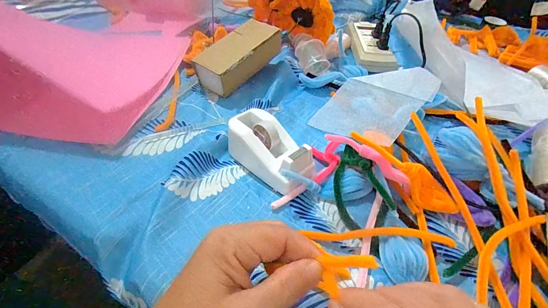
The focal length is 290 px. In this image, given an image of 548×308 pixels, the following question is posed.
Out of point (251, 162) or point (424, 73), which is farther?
point (424, 73)

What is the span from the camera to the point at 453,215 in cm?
30.3

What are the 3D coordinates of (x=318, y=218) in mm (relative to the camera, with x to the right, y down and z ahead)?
(44, 64, 291)

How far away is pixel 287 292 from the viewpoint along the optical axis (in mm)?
158

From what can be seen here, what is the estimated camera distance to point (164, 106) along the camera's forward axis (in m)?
0.397

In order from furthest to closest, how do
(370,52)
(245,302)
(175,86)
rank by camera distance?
(370,52) → (175,86) → (245,302)

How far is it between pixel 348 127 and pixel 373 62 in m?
0.183

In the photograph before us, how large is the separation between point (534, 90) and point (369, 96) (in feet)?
0.925

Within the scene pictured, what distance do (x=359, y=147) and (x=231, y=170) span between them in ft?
0.467

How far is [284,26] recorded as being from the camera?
0.556 m

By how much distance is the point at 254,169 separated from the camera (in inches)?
12.74

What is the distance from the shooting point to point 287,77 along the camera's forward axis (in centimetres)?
46.6

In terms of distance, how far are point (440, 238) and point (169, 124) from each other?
1.075ft

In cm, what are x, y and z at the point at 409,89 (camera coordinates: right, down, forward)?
(19.9, -9.4, 42.5)

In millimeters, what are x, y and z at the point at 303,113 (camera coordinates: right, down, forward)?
(43, -58, 415)

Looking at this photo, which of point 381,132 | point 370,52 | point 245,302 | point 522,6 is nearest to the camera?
point 245,302

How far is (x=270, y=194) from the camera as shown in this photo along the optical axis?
0.305m

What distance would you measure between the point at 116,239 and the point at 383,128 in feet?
1.046

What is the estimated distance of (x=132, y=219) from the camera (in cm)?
27.3

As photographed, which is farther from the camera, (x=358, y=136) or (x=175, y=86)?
(x=175, y=86)

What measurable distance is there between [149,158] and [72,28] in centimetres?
45.0

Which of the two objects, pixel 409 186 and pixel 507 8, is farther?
pixel 507 8

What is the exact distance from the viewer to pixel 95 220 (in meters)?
0.277
